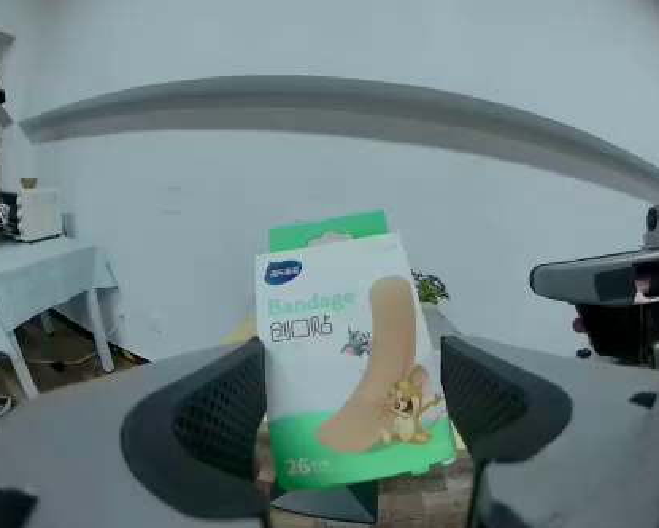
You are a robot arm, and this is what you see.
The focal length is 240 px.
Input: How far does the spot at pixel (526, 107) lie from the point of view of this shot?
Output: 54.0 cm
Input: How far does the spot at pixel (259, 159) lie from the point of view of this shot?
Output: 84.2 cm
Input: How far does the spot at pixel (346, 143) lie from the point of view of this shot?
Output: 79.6 cm
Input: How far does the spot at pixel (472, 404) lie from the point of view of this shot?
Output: 6.8 cm
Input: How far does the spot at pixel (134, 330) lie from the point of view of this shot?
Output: 114.1 cm
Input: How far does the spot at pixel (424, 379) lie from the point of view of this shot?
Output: 8.6 cm
